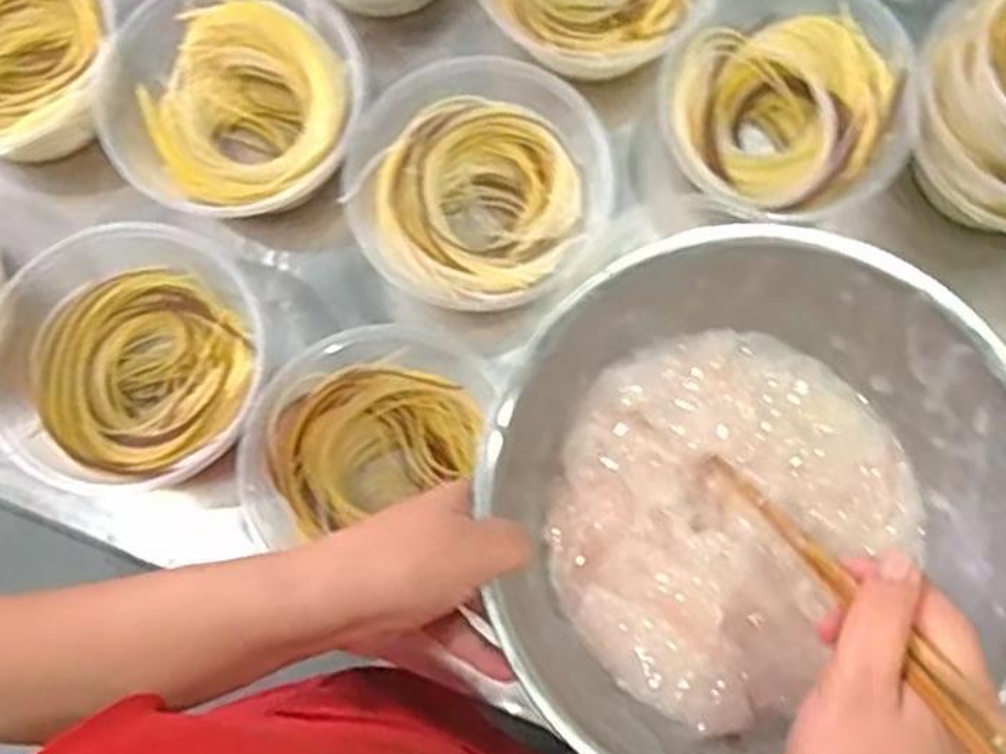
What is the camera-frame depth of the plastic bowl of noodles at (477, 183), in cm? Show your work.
Edge pixels: (341, 183), (615, 183)
Actual size across the line of sight: about 18.5 cm
Size in the image = 615 - 341 = 274 px
Focal length: about 930 px
Distance = focal length * actual size / size in the image = 930 * 18.5 / 274 = 62.8 cm
